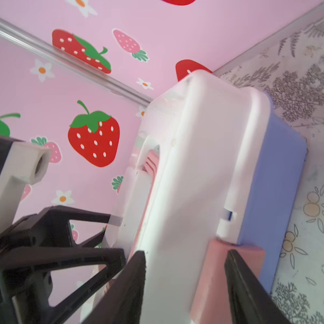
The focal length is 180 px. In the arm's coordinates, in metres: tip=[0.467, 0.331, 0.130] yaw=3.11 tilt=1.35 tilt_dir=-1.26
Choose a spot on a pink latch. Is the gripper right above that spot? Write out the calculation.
Pink latch: pixel (219, 252)
Going straight down, the gripper lands at: (303, 280)
Gap right in the image: about -0.003 m
Gap up in the image: about 0.009 m
Image right, in the arm's axes = (cos(yaw), sin(yaw)) = (cos(3.11), sin(3.11)) = (-1.000, 0.032)
Image up, in the arm's axes = (-sin(yaw), cos(yaw)) = (-0.032, -1.000)
Move = gap right * image right + gap up * image up = -0.003 * (-1.000, 0.032) + 0.009 * (-0.032, -1.000) = (0.003, -0.009) m
Goal = tip + move = (0.467, 0.331) + (0.003, -0.009) = (0.470, 0.322) m
Distance to move = sqrt(0.003^2 + (-0.009)^2) = 0.009 m
Lined up (within 0.02 m)? 0.009 < 0.02, so yes
